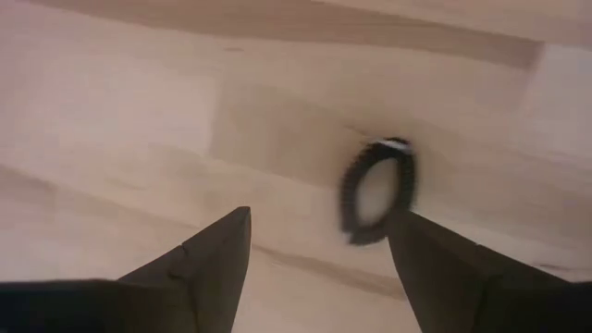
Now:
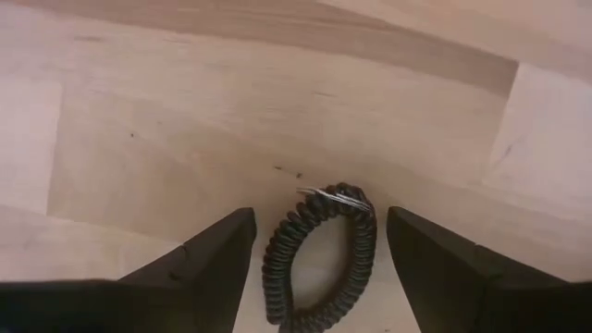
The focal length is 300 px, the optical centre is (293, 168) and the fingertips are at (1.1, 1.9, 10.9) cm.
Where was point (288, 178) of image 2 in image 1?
[355, 134]
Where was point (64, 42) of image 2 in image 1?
[217, 51]
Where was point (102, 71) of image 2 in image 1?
[239, 69]
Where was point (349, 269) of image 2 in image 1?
[399, 197]
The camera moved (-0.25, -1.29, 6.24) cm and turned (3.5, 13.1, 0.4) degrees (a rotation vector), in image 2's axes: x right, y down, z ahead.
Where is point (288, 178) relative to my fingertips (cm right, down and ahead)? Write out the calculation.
In image 1: (355, 134)
Lens distortion: small
With the camera's turn undone = (355, 134) rotated by (-3.5, -13.1, -0.4) degrees = (285, 153)
Shift in y = 153 − 178 = -25 px
Pixels from centre = 153 − 168 = -15 px
Depth = (focal length × move down − pixels from centre × move ahead) / shift = (300 × (-1.29) − (-15) × 6.24) / (-25) = (-387 − (-93.6)) / (-25) = -293.4 / (-25) = 11.7 cm
Right of the camera = (x − centre x) × depth / focal length = (288 − 293) × 11.7 / 300 = -0.2 cm
Down from the camera = (y − centre y) × depth / focal length = (178 − 168) × 11.7 / 300 = 0.4 cm
From the fingertips = (right, down, depth) − fingertips = (-0.2, 0.4, 11.7) − (1.1, 1.9, 10.9) = (-1.3, -1.5, 0.8) cm
Is that point where the fingertips would close? maybe
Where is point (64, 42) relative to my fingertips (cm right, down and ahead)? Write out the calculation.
In image 1: (217, 51)
Lens distortion: small
With the camera's turn undone = (217, 51) rotated by (-3.5, -13.1, -0.4) degrees = (140, 63)
Shift in x = 140 − 64 = 76 px
Pixels from centre = 140 − 293 = -153 px
Depth = (focal length × move right − pixels from centre × move ahead) / shift = (300 × (-0.25) − (-153) × 6.24) / 76 = (-75 − (-954.72)) / 76 = 879.72 / 76 = 11.6 cm
Right of the camera = (x − centre x) × depth / focal length = (64 − 293) × 11.6 / 300 = -8.9 cm
Down from the camera = (y − centre y) × depth / focal length = (42 − 168) × 11.6 / 300 = -4.9 cm
From the fingertips = (right, down, depth) − fingertips = (-8.9, -4.9, 11.6) − (1.1, 1.9, 10.9) = (-10.0, -6.8, 0.7) cm
Is that point where the fingertips would close? no
